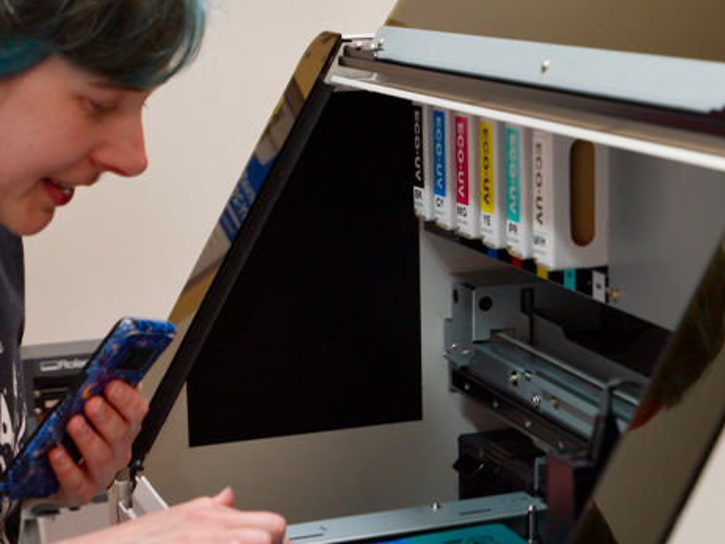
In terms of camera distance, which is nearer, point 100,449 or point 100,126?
point 100,126

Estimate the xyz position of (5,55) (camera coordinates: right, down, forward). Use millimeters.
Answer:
(-327, -198, 1135)

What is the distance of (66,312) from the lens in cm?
336

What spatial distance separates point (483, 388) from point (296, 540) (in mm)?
331

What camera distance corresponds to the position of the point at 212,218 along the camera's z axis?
3489 mm

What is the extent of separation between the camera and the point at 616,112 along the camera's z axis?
948 millimetres

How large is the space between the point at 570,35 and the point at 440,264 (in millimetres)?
553

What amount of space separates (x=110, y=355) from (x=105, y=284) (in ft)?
6.64

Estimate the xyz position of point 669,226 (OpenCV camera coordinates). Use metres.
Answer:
(0.29, -0.04, 1.14)

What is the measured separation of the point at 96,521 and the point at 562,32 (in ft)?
7.94

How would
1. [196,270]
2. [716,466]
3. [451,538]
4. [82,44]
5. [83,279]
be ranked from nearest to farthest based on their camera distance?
1. [716,466]
2. [82,44]
3. [451,538]
4. [196,270]
5. [83,279]

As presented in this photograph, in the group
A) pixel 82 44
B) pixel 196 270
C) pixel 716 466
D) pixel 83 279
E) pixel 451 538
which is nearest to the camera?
pixel 716 466

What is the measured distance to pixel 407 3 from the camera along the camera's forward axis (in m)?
1.51

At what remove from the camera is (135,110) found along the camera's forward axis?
49.0 inches

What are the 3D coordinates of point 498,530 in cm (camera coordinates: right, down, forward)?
(16, 30, 136)

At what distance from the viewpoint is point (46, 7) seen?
112cm

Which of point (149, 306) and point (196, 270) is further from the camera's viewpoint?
point (149, 306)

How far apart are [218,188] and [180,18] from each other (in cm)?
227

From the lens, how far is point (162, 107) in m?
3.38

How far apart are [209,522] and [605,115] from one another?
539mm

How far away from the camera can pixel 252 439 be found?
1.62 metres

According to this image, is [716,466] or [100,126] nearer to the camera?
[716,466]

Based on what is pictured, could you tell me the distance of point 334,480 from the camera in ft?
5.41
